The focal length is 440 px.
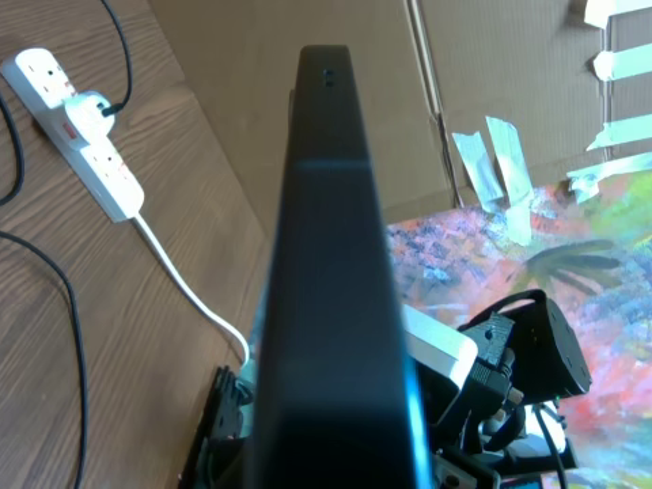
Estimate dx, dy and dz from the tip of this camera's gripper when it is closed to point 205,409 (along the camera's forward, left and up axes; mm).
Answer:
(547, 175, -206)

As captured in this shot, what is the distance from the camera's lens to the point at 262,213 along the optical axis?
102.2 cm

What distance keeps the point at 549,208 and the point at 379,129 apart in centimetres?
42.6

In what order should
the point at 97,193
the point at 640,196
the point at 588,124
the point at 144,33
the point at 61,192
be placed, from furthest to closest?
the point at 640,196
the point at 588,124
the point at 144,33
the point at 97,193
the point at 61,192

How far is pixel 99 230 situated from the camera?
0.532 m

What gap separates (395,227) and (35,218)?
736 millimetres

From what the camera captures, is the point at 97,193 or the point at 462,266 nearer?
the point at 97,193

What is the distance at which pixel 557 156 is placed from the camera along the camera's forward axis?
2.938 ft

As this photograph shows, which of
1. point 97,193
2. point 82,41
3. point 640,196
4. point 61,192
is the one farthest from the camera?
point 640,196

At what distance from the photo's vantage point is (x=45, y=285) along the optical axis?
44.2 centimetres

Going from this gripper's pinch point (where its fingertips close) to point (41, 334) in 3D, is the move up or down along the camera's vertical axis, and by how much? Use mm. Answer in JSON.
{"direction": "down", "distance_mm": 53}

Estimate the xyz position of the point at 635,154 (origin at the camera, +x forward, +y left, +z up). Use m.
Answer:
(0.884, -0.628, 0.184)

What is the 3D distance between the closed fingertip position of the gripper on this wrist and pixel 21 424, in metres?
0.411

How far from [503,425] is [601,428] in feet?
4.736

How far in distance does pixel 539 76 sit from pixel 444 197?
0.960 ft

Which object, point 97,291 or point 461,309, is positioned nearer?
point 97,291

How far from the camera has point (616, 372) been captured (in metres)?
1.266

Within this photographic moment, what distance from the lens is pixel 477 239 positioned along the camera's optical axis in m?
1.032

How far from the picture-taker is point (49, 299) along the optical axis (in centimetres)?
44.2

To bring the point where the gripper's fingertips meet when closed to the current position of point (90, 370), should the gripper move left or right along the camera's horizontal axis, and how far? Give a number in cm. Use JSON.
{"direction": "left", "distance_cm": 25.0}

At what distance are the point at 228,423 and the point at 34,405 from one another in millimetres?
298

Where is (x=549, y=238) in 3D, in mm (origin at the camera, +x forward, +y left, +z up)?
(1017, -519, 14)

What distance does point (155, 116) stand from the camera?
2.340ft

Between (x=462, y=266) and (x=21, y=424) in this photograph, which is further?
(x=462, y=266)

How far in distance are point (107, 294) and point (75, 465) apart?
182 millimetres

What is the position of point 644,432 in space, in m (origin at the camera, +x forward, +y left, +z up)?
(1.419, -1.042, -0.615)

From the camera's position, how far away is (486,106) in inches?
33.27
